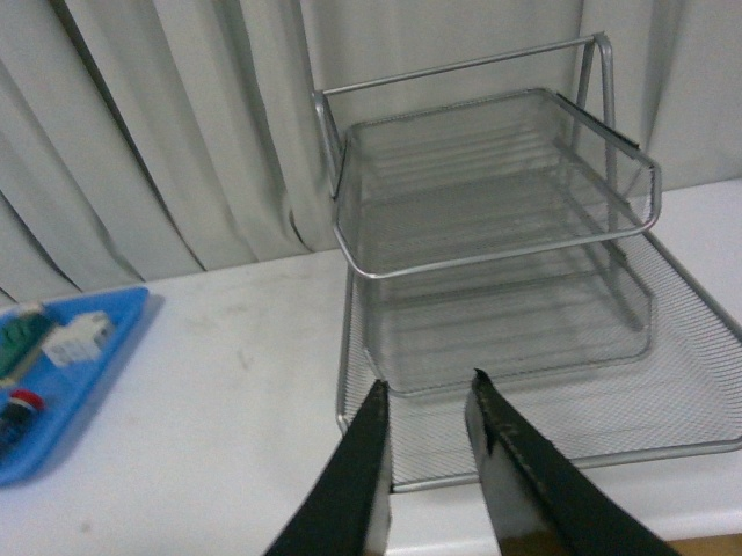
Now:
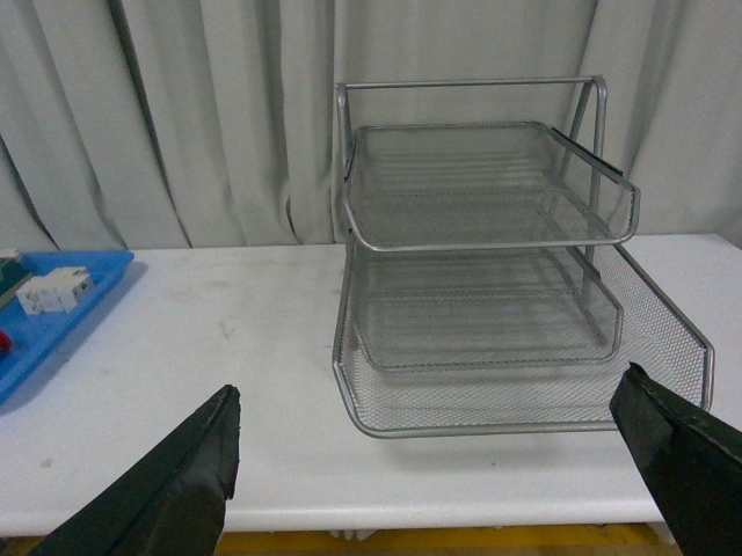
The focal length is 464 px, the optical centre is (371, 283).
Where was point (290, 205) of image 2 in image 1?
[293, 216]
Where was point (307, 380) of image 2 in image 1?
[329, 407]
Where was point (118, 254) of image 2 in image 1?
[134, 291]
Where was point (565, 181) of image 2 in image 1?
[578, 152]
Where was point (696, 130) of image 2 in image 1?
[725, 66]
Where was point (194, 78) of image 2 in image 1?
[173, 104]
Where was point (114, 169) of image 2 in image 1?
[114, 208]
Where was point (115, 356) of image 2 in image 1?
[141, 402]
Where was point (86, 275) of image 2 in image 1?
[103, 320]
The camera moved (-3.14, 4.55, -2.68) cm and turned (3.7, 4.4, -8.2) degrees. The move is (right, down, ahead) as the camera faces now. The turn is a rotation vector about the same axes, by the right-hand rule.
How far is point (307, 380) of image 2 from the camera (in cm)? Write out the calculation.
Same point in image 1: (329, 407)
Lens distortion: small
Corrected for the turn = (329, 407) rotated by (-3.7, -4.4, 8.2) degrees = (272, 431)
Shift in y = 431 - 380 = 51 px
Pixels from centre = 431 - 283 = 148 px
Depth = (focal length * move down - pixels from centre * move ahead) / shift = (464 * 4.55 - 148 * (-2.68)) / 51 = (2111.2 - (-396.64)) / 51 = 2507.84 / 51 = 49.2 cm
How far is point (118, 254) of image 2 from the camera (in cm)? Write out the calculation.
Same point in image 1: (134, 291)
Lens distortion: small
Corrected for the turn = (134, 291) rotated by (-3.7, -4.4, 8.2) degrees = (86, 284)
Shift in x = 86 - 118 = -32 px
Pixels from centre = 86 - 371 = -285 px
Depth = (focal length * move right - pixels from centre * move ahead) / shift = (464 * (-3.14) - (-285) * (-2.68)) / (-32) = (-1456.96 - 763.8) / (-32) = -2220.76 / (-32) = 69.4 cm
